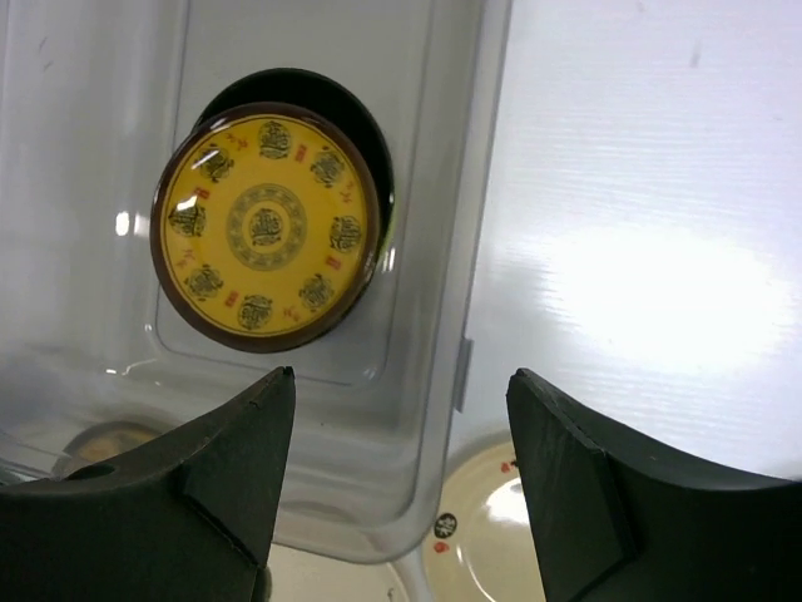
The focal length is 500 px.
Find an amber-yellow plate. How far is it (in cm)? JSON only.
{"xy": [266, 216], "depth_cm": 31.2}
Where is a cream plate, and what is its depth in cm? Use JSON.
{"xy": [480, 558], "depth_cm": 32.0}
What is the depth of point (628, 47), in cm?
29.6
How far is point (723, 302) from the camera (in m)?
0.288
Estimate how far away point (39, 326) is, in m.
0.395
